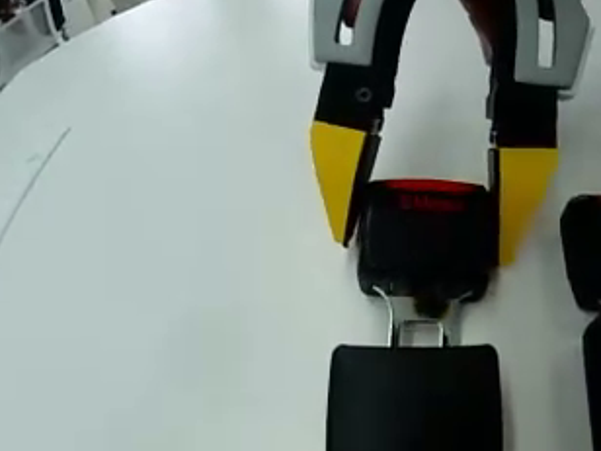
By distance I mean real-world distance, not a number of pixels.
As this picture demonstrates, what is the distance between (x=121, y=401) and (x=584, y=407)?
0.185 meters

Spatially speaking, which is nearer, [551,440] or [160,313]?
[551,440]

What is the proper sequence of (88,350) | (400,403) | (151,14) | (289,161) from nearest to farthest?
(400,403) → (88,350) → (289,161) → (151,14)

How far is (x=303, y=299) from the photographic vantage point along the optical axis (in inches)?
6.48

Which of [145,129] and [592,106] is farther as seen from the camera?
[145,129]

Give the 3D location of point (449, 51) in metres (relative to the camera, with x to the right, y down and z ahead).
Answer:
(0.098, -0.129, 0.266)

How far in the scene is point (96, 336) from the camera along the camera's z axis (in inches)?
7.26

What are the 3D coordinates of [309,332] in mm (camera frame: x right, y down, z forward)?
(3, 41, 155)

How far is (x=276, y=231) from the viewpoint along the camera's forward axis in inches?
7.53

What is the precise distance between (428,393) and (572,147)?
0.544 ft

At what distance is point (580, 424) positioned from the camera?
0.103 metres

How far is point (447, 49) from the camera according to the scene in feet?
0.878

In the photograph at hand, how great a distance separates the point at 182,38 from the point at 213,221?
30.5 cm

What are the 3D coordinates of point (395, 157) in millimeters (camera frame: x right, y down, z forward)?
(46, -35, 204)

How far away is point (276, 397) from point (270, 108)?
182 millimetres

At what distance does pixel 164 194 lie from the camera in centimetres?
23.4

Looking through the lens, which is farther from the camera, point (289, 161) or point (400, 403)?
point (289, 161)

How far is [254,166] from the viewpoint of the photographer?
226 millimetres

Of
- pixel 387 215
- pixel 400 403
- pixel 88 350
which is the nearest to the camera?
pixel 400 403

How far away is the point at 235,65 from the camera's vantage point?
321 millimetres

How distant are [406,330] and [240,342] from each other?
0.066m

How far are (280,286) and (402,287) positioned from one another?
5.4 cm

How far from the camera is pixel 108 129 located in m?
0.316
